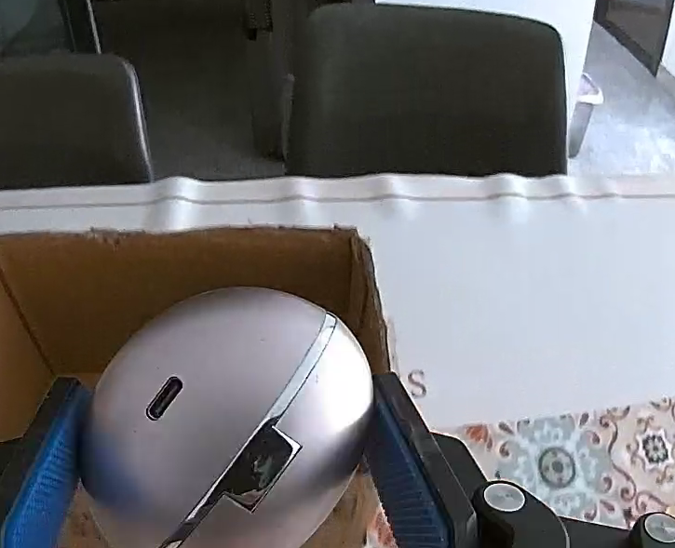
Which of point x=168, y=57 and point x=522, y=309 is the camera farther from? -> Point x=168, y=57
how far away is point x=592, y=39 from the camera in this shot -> 9.4 ft
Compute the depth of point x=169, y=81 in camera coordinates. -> 7.3 ft
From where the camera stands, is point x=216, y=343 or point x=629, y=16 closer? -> Point x=216, y=343
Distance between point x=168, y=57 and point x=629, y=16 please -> 9.1 ft
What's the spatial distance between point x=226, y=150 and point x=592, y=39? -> 7.5 ft
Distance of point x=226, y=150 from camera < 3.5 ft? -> No
